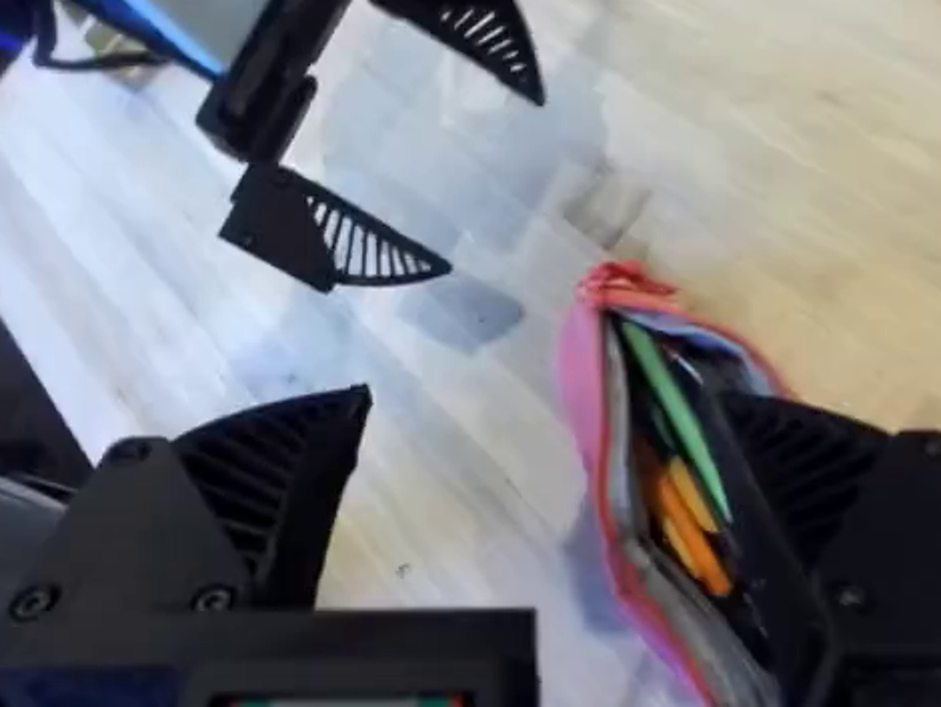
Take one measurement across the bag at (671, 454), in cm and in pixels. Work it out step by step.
Real size ≈ 14.6 cm
Edges: (663, 657), (677, 304)
Size in pixels = √((677 - 663)² + (657 - 304)²) = 353 px
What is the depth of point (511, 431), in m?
0.429
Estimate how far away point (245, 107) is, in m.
0.306
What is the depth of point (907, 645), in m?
0.100
